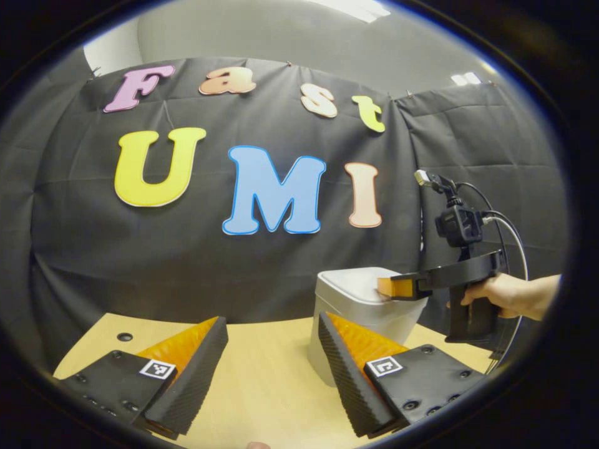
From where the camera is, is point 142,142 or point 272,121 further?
point 272,121

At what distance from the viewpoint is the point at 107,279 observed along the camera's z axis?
0.43 m

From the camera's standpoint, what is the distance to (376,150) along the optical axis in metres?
0.93

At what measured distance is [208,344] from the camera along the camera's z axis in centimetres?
8.9

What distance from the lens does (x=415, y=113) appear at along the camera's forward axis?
953 mm

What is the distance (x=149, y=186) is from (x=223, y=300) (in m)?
0.52

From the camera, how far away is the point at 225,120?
2.038ft

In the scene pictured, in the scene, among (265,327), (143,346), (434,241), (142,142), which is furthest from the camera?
(434,241)

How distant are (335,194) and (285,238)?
0.30 m

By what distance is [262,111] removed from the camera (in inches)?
26.98

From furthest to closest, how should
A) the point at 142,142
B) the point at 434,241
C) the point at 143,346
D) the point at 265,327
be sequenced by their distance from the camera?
the point at 434,241 > the point at 265,327 > the point at 142,142 > the point at 143,346

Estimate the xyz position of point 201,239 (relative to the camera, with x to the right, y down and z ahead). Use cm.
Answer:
(-31.0, 5.5, 58.1)

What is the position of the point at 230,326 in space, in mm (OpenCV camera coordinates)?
(-246, 439, 628)

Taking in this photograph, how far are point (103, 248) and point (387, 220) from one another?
1.22m

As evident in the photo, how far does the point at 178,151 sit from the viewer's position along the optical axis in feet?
1.78

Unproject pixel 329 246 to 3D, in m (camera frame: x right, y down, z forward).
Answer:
(0.122, 0.101, 0.802)

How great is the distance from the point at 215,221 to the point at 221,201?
0.07 metres

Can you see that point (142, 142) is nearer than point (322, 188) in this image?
Yes

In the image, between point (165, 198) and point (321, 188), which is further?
point (321, 188)

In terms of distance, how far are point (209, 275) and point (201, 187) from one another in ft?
1.10

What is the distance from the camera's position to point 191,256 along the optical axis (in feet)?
1.86

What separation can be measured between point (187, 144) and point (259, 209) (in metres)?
0.37

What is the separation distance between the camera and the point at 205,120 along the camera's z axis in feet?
1.93
